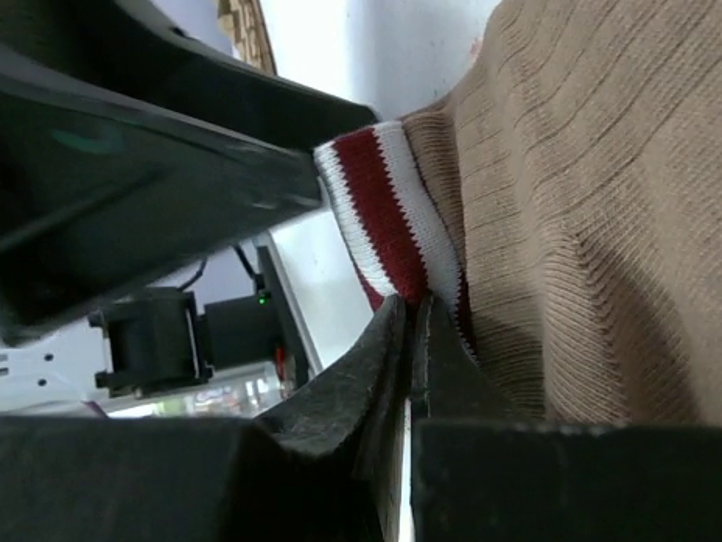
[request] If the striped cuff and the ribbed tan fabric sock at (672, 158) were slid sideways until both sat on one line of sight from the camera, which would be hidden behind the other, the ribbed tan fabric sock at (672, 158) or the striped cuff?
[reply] The striped cuff
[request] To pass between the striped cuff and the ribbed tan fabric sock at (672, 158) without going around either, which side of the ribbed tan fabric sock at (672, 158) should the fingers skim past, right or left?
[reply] Left
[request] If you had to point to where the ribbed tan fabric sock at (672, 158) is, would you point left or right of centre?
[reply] Right
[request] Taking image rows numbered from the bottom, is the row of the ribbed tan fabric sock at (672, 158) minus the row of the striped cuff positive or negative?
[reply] Positive
